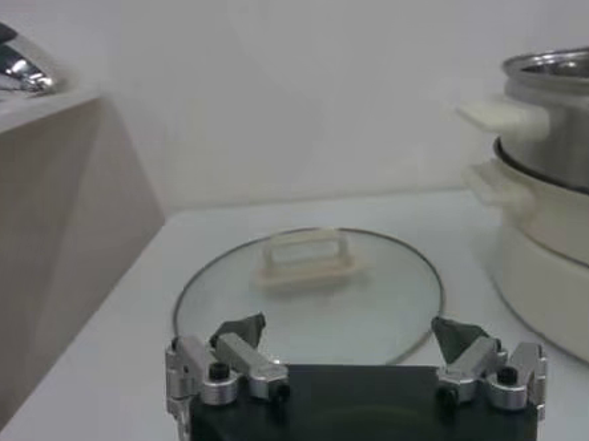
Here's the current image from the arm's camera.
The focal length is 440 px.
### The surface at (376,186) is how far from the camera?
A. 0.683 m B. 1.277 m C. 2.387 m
A

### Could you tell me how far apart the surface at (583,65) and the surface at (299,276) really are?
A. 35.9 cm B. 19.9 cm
A

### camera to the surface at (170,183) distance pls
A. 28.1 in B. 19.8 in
A

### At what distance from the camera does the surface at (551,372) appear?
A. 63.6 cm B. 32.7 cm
B

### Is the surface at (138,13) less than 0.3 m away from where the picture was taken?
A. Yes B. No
B

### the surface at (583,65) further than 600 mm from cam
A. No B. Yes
A

